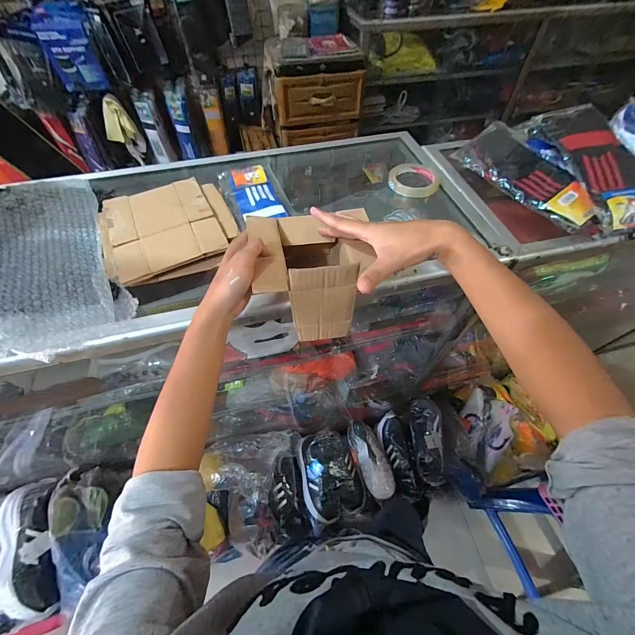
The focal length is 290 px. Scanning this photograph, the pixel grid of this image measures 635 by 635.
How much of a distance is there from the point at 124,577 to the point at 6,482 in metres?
0.940

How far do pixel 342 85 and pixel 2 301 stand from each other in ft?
4.959

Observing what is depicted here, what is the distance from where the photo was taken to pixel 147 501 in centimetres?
27.8

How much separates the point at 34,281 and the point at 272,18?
1.813 m

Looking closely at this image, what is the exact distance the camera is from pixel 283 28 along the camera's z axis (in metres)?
1.436

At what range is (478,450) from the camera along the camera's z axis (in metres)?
1.062

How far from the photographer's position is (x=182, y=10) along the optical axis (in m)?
1.294

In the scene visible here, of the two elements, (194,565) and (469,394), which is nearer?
(194,565)

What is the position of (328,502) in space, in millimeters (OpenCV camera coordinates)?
(36, 589, 938)

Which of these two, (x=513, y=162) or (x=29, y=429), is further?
(x=29, y=429)

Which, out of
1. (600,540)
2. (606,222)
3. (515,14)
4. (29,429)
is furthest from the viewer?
(515,14)

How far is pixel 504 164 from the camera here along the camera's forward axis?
0.580 metres

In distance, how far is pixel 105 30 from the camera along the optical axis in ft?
4.119

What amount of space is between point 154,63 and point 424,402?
77.77 inches

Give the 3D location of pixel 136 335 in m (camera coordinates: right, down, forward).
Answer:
(-0.250, 0.025, 0.407)

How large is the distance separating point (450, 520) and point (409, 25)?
2222 millimetres

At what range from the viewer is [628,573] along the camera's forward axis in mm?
183

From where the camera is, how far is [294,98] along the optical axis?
1.374 m

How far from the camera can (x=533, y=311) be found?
27.6 cm

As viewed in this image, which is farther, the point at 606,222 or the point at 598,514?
the point at 606,222

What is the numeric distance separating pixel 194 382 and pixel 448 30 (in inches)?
81.17

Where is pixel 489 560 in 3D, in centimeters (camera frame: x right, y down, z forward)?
(60.2, 84.7, 102.9)

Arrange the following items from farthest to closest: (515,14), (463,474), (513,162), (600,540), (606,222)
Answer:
(515,14), (463,474), (513,162), (606,222), (600,540)
